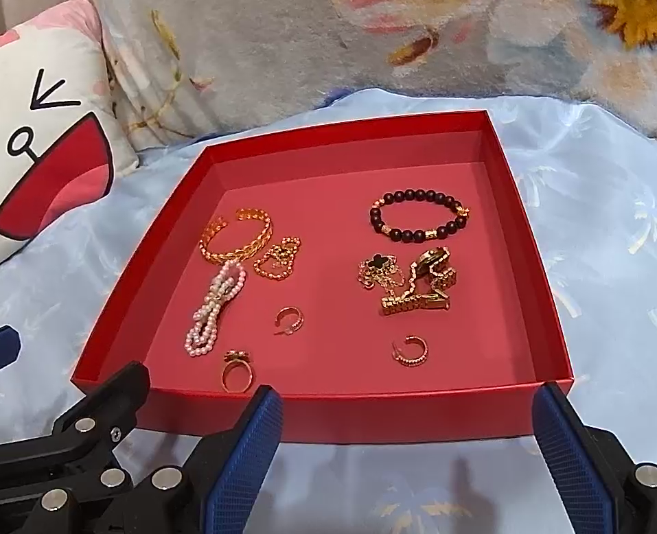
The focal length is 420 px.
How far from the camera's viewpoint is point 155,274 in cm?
28.3

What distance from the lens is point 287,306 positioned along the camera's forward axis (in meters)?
0.266

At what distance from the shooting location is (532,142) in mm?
310

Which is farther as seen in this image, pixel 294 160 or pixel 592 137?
pixel 294 160

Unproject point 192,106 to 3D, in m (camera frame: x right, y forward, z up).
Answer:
(-0.179, 0.496, 0.201)

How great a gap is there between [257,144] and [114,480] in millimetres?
312

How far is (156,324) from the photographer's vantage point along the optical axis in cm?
27.6

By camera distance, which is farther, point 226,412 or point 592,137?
point 592,137

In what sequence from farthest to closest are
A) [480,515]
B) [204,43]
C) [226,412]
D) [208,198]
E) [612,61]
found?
[204,43]
[208,198]
[612,61]
[226,412]
[480,515]

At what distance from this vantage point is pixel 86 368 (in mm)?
206

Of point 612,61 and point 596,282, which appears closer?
point 596,282

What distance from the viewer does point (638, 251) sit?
0.220 m

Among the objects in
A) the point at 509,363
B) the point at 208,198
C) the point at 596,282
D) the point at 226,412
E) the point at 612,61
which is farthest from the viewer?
the point at 208,198

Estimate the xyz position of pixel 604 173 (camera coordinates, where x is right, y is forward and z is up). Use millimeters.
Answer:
(198, 258, 72)

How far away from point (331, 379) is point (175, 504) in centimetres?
15.5

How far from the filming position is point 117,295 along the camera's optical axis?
0.796ft

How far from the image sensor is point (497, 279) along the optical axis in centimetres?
24.0

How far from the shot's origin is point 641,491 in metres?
0.054

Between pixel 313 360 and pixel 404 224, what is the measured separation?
120mm

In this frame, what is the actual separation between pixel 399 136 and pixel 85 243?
0.324 meters

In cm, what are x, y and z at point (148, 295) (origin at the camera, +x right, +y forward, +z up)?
(-12.4, 27.2, -1.8)

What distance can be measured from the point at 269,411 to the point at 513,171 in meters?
0.275

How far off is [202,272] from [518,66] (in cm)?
31.0
